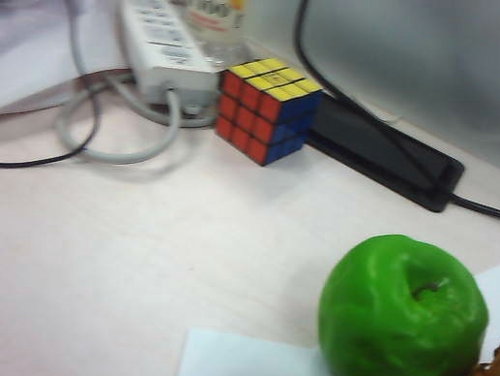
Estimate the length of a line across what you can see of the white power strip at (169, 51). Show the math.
Actual span: about 6.1 cm
Opposite edges: (131, 63), (196, 43)
Apparent span = sqrt((196 - 131)^2 + (63 - 43)^2) = 68 px
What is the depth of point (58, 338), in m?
0.206
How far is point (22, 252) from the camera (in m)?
0.236
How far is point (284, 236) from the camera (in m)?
0.299
